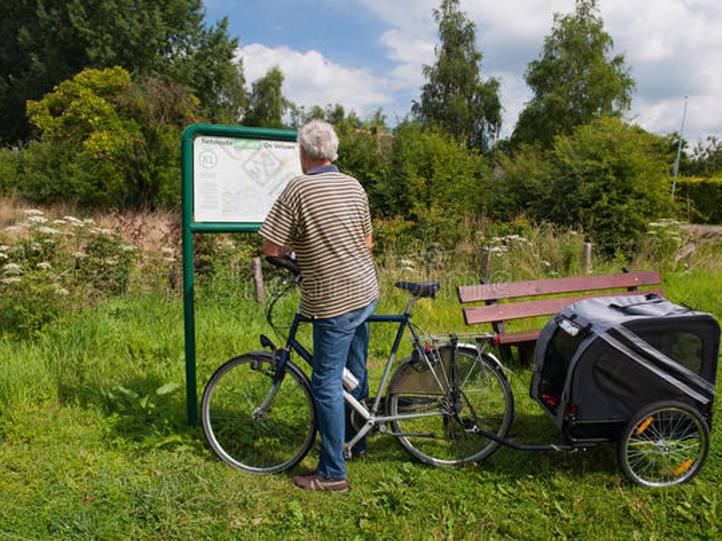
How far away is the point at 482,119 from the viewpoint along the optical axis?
3444cm

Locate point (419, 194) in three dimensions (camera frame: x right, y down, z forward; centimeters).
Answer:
(142, -186, 1248)

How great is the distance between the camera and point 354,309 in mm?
2714

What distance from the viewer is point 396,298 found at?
6.59m

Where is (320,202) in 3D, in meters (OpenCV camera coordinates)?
(-0.21, -0.35, 2.61)

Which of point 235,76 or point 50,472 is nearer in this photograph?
point 50,472

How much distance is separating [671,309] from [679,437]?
0.72 meters

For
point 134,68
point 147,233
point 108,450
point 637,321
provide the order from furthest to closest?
point 134,68 → point 147,233 → point 108,450 → point 637,321

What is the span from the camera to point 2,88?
29.7 m

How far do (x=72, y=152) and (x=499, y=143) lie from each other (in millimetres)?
26917

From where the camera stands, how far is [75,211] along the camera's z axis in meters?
14.5

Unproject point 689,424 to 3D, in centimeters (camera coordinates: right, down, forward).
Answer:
(185, 87, 286)

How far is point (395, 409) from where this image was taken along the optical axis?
10.4 feet

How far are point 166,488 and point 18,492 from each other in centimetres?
84

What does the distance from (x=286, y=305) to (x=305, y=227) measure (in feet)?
11.2

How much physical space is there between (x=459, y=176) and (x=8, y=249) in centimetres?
970

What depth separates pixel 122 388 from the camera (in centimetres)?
377

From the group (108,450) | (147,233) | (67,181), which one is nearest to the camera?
(108,450)

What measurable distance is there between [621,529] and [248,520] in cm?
189

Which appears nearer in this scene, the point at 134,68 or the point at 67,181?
the point at 67,181

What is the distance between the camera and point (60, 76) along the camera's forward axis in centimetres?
2775

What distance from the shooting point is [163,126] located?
15.2 metres
